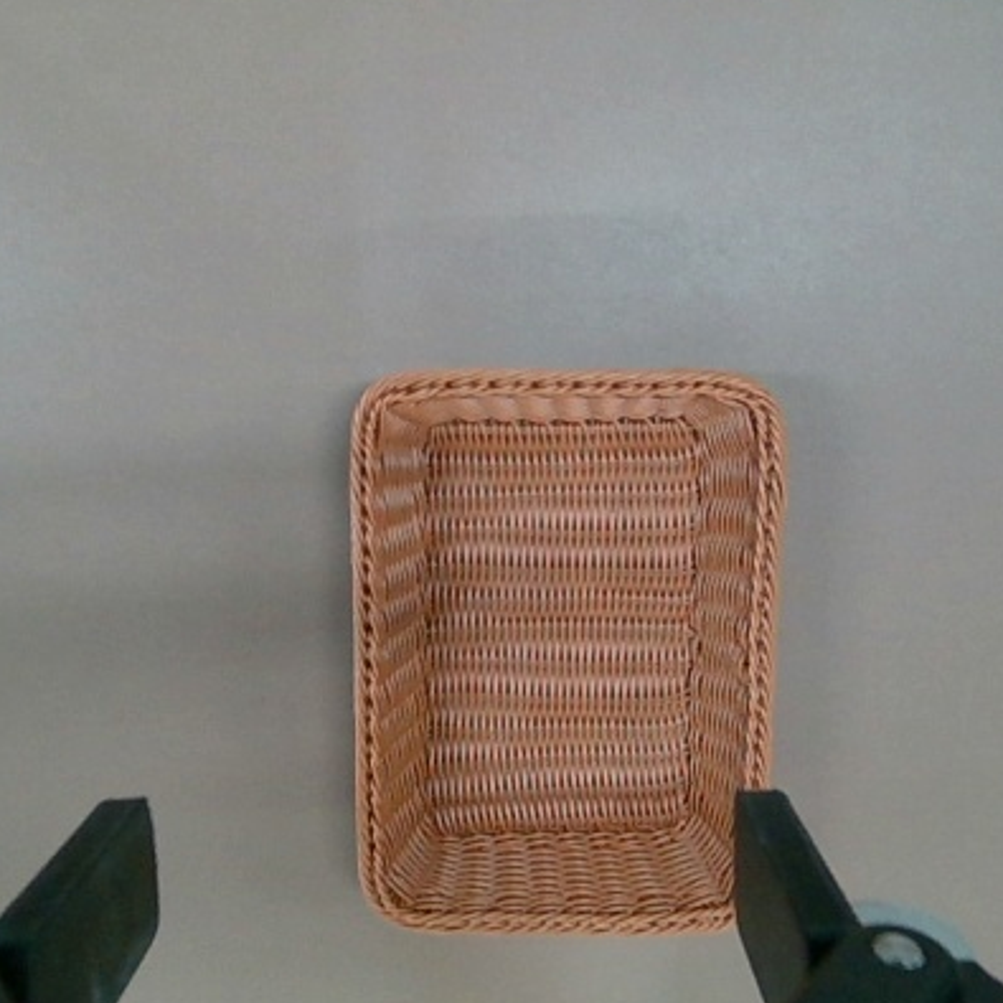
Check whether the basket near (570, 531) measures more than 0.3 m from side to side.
no
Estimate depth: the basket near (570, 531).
0.604 m
